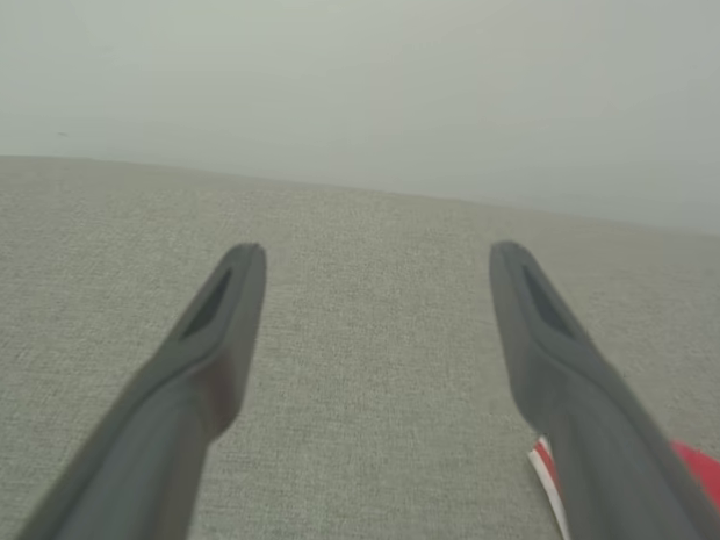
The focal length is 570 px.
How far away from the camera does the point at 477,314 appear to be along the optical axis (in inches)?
13.41

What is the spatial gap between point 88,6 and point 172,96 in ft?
0.408

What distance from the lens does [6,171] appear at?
46.3cm

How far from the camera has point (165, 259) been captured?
362 millimetres

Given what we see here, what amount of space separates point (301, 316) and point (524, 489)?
145mm

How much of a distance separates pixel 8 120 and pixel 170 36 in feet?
0.773

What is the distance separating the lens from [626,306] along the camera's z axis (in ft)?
1.202

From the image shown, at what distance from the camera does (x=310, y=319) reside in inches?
12.74

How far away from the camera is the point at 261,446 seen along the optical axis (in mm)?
254

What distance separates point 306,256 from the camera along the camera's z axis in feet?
1.242

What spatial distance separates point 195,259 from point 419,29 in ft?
1.261

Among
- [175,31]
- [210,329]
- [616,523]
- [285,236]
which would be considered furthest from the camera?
[175,31]

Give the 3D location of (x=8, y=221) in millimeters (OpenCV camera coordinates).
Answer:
(-229, -33, 386)

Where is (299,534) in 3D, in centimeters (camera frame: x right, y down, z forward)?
(-2.2, 9.9, 22.5)

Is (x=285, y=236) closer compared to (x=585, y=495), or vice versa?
(x=585, y=495)

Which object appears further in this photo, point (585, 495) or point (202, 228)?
point (202, 228)

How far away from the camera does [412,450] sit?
10.19 inches

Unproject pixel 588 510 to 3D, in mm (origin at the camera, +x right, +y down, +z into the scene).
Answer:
(27, 28, 67)

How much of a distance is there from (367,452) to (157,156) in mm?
558

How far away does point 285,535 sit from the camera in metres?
0.225

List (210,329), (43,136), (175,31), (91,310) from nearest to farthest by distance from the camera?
(210,329) < (91,310) < (175,31) < (43,136)

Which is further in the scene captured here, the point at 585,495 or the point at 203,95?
the point at 203,95

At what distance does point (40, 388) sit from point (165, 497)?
9.33 inches
